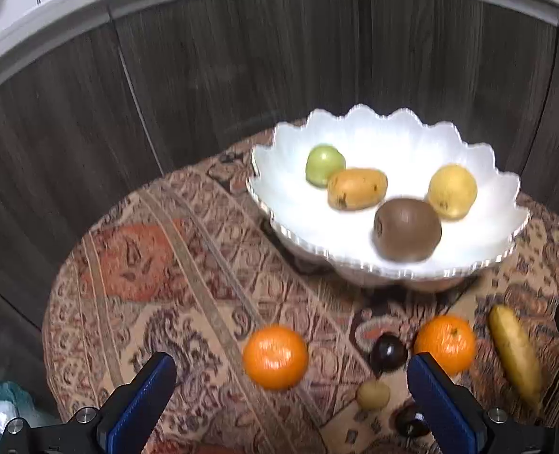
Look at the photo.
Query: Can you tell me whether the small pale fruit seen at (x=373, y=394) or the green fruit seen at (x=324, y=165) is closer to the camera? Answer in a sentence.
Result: In this photo, of the small pale fruit seen at (x=373, y=394) and the green fruit seen at (x=324, y=165), the one closer to the camera is the small pale fruit.
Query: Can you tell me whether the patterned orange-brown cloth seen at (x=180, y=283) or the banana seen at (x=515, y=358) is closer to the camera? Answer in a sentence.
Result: In this photo, of the patterned orange-brown cloth seen at (x=180, y=283) and the banana seen at (x=515, y=358), the one closer to the camera is the banana.
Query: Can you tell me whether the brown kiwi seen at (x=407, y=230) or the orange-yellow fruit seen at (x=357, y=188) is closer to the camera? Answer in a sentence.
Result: In this photo, of the brown kiwi seen at (x=407, y=230) and the orange-yellow fruit seen at (x=357, y=188), the one closer to the camera is the brown kiwi.
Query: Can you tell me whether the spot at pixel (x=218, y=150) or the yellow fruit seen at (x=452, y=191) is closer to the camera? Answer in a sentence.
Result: In this photo, of the spot at pixel (x=218, y=150) and the yellow fruit seen at (x=452, y=191), the one closer to the camera is the yellow fruit seen at (x=452, y=191).
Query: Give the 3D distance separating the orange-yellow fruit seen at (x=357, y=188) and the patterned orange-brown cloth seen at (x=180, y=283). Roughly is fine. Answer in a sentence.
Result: Between the orange-yellow fruit seen at (x=357, y=188) and the patterned orange-brown cloth seen at (x=180, y=283), the distance is 20 centimetres.
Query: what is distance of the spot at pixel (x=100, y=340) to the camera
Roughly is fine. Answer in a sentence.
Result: The camera is separated from the spot at pixel (x=100, y=340) by 22 centimetres.
